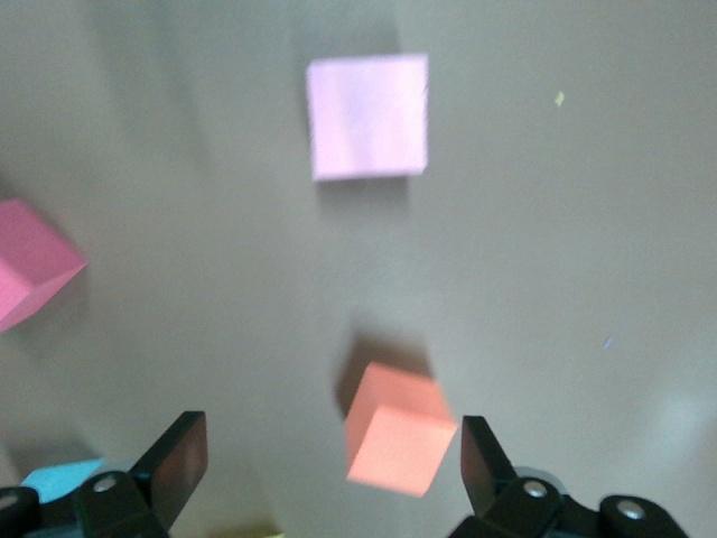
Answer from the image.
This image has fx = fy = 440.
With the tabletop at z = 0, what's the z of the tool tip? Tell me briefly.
I'd estimate 6.6 inches.
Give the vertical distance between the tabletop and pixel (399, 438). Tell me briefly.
It's 2.4 inches up.
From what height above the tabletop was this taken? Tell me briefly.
The camera is at 12.1 inches.
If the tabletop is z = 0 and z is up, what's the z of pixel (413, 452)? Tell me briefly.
It's 2.4 inches up.
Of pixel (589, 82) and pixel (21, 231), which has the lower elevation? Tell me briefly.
It's pixel (589, 82).
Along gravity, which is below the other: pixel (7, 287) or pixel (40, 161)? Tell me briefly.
Pixel (40, 161) is lower.
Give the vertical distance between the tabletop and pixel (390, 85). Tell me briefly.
Its height is 2.4 inches.
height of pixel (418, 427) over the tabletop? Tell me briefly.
It's 2.4 inches up.
